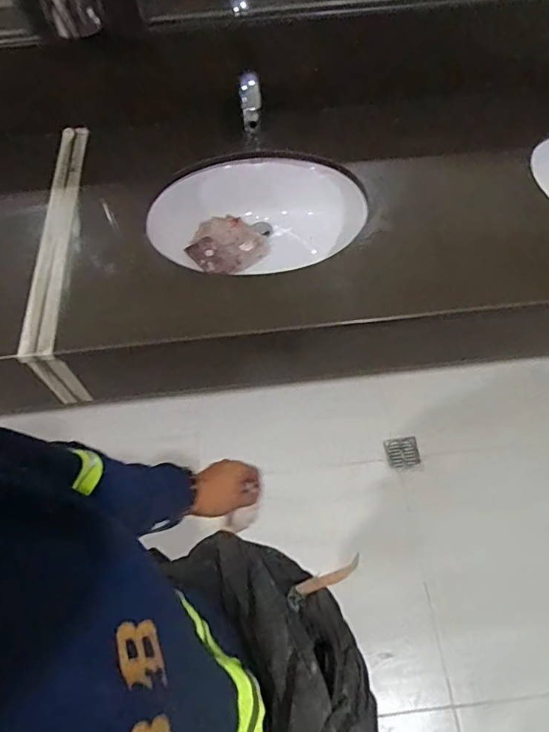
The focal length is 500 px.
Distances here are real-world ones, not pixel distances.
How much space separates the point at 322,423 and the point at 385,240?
2.686 feet

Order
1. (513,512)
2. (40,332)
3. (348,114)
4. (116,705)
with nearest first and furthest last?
(116,705), (40,332), (348,114), (513,512)

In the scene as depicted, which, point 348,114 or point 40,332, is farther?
point 348,114

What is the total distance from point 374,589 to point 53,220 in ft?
4.107

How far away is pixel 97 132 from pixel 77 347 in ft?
1.928

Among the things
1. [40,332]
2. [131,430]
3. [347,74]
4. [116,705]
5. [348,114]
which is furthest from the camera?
[131,430]

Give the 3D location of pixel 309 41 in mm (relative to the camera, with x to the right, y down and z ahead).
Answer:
(72, -664, 955)

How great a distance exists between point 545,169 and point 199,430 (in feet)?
4.023

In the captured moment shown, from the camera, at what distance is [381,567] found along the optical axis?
1.464 m

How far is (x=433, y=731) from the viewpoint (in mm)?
1268

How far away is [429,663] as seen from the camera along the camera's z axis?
1.342 meters

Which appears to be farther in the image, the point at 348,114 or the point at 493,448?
the point at 493,448

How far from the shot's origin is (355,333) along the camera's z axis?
34.08 inches

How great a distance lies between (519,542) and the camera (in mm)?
1434

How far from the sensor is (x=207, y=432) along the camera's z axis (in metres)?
1.642

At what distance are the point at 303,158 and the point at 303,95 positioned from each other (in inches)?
5.94

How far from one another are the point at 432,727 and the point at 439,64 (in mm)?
1555

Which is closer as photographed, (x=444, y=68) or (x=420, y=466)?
(x=444, y=68)

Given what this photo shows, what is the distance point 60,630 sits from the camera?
0.750 feet

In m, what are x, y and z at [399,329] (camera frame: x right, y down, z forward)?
(0.224, -0.068, 0.876)

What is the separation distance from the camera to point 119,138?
3.708 ft

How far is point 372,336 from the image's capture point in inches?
34.70

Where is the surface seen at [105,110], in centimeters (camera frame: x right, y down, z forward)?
(-37.7, -57.3, 106.8)
